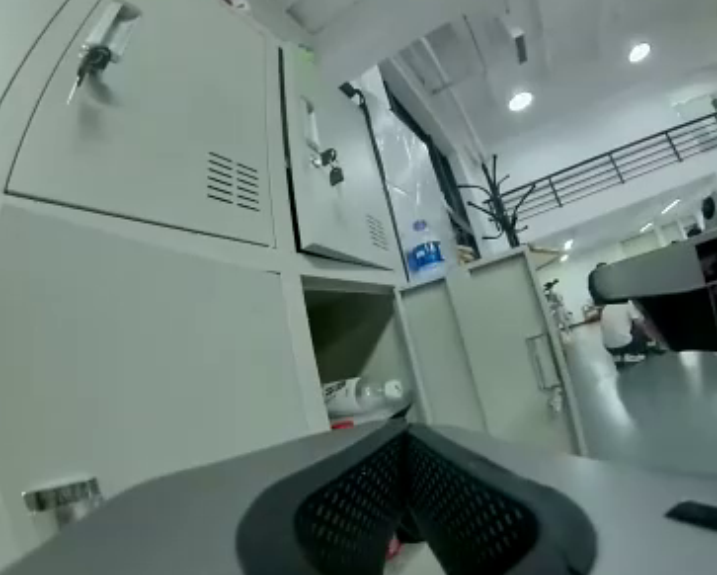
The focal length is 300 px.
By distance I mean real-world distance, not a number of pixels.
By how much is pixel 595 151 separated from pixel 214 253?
6512 mm

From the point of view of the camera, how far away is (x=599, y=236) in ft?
15.193

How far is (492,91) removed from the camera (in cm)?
404.2

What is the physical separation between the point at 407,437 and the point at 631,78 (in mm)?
6982

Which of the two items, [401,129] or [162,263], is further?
[401,129]

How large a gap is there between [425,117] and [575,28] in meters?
2.736

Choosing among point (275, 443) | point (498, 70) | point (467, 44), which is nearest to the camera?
point (275, 443)

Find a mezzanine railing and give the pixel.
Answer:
[627,170]

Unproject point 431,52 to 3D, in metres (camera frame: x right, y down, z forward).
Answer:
(0.877, -3.161, 3.242)

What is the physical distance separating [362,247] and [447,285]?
167 mm

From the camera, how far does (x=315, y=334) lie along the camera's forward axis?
2.425 ft

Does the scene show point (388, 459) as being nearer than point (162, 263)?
Yes

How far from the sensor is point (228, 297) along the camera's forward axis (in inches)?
10.83

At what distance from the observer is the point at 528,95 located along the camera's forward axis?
4031 millimetres

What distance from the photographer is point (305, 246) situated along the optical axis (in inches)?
14.40

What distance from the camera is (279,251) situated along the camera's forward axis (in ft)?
1.141

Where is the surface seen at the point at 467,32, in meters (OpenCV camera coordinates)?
(1.351, -3.479, 3.065)

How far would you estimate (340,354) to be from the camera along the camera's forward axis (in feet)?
2.269
